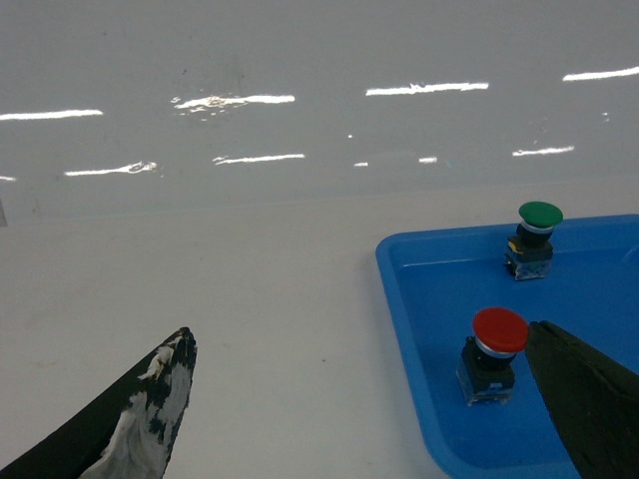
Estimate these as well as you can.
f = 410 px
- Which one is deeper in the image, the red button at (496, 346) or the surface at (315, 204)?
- the surface at (315, 204)
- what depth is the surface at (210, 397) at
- around 33.3 cm
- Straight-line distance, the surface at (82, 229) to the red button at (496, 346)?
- around 53.7 cm
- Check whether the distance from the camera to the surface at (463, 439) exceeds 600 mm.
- no
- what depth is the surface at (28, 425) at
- around 32.2 cm
